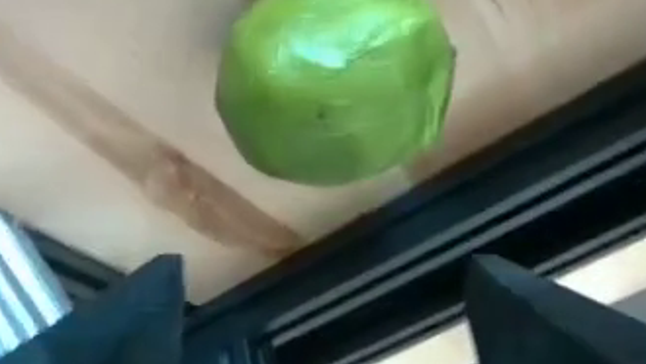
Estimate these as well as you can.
> For this image, is the camera closer to the spot at pixel x=216, y=73 or not, when compared with the spot at pixel x=255, y=347?
A) No B) Yes
B
> For this image, is the camera closer to the spot at pixel x=257, y=308 or not, when compared with the spot at pixel x=118, y=298?
A) No B) Yes
A
> For this image, is the camera closer to the spot at pixel x=615, y=2 or not, when compared with the spot at pixel x=151, y=251?
A) Yes B) No
A
> What depth would a depth sensor at the camera report for the spot at pixel x=42, y=278?
A) 4in B) 7in
B
> Calculate the distance from the spot at pixel x=216, y=73 to the spot at pixel x=118, y=298.
A) 4in B) 7in C) 12in
A
> distance from the spot at pixel x=42, y=278 to the spot at pixel x=257, y=308?
A) 3in B) 2in
A
> Quick check: how far is the spot at pixel x=151, y=251 from the spot at pixel x=615, y=2?
A) 2in B) 6in C) 1in D) 3in
B
